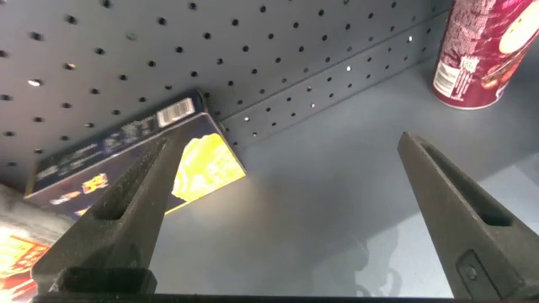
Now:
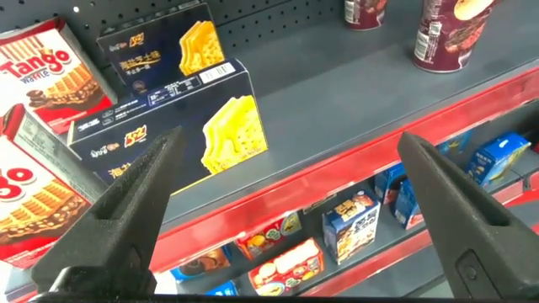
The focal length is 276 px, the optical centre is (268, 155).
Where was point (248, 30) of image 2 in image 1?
[275, 111]
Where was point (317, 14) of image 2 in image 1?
[382, 71]
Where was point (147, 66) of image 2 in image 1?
hidden
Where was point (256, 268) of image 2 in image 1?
out of view
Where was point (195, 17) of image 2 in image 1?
[189, 132]
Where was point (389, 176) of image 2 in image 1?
hidden
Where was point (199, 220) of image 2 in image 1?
out of view
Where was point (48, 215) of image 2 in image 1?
out of view
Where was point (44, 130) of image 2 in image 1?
out of view
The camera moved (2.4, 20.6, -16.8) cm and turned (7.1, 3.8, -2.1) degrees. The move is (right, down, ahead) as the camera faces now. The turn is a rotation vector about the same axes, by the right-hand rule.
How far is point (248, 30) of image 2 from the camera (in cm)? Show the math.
Match in image 1: (275, 111)
Lens distortion: small
Without the rotation = (275, 111) rotated by (-7.1, -3.8, 2.1) degrees = (258, 146)
Shift in y = 146 - 30 = 116 px
Pixels from centre = 146 - 155 = -9 px
Depth = (focal length * move down - pixels from centre * move ahead) / shift = (276 * 20.6 - (-9) * (-16.8)) / 116 = (5685.6 - 151.2) / 116 = 5534.4 / 116 = 47.7 cm
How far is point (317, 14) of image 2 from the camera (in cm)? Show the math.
Match in image 1: (382, 71)
Lens distortion: small
Without the rotation = (382, 71) rotated by (-7.1, -3.8, 2.1) degrees = (360, 112)
Shift in y = 112 - 14 = 98 px
Pixels from centre = 112 - 155 = -43 px
Depth = (focal length * move down - pixels from centre * move ahead) / shift = (276 * 20.6 - (-43) * (-16.8)) / 98 = (5685.6 - 722.4) / 98 = 4963.2 / 98 = 50.6 cm
